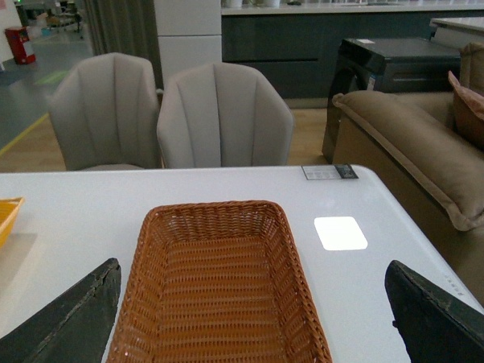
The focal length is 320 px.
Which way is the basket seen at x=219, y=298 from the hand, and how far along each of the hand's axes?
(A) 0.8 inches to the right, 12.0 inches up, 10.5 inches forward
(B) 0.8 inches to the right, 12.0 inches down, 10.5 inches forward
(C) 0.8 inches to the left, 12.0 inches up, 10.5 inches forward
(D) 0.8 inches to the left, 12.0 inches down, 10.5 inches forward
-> (D)
